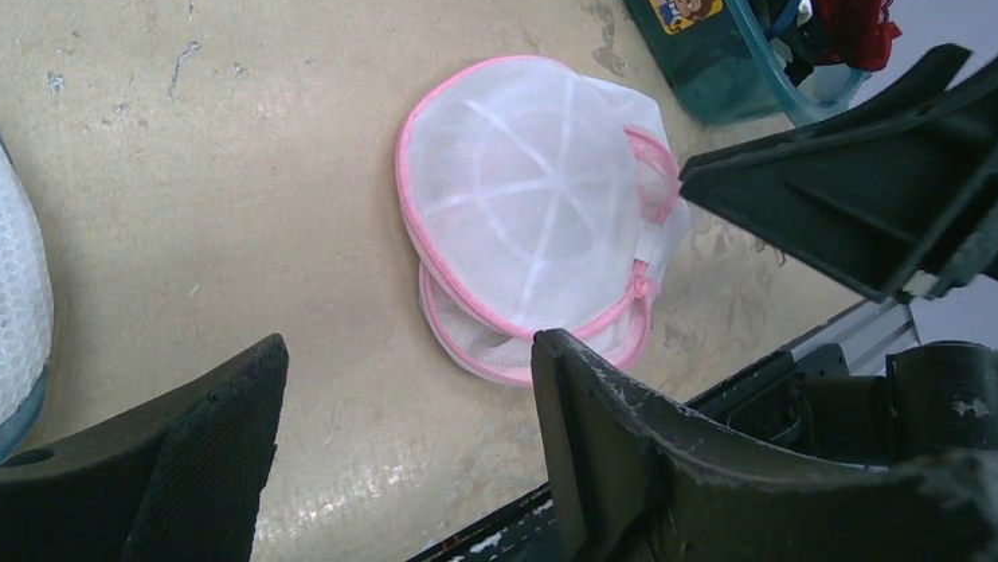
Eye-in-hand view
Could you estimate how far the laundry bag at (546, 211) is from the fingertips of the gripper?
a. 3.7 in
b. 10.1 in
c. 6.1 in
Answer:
c
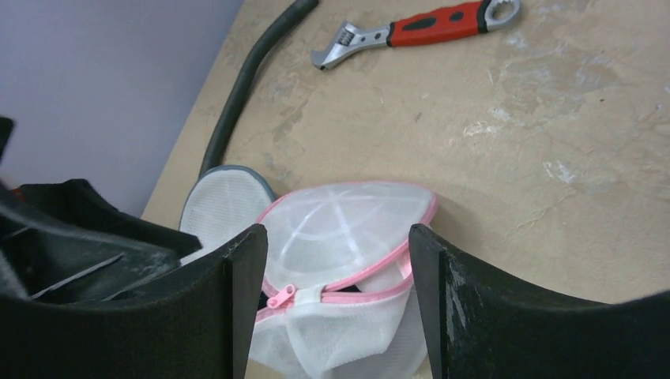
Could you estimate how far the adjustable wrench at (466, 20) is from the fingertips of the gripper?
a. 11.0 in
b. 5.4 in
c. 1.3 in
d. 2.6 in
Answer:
a
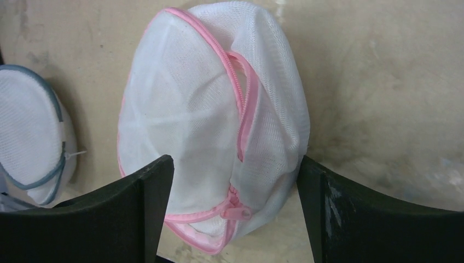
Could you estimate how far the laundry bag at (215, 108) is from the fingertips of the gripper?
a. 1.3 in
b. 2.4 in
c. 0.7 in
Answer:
a
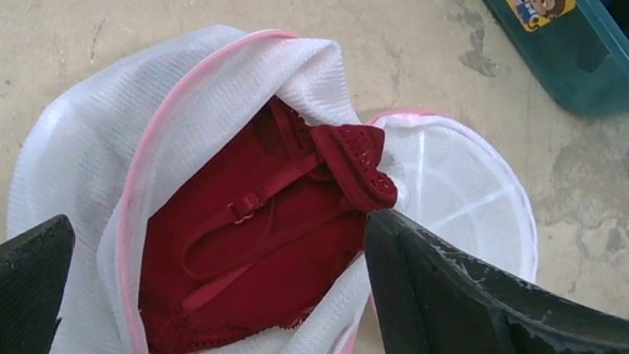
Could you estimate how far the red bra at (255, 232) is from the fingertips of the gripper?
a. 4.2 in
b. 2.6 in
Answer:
a
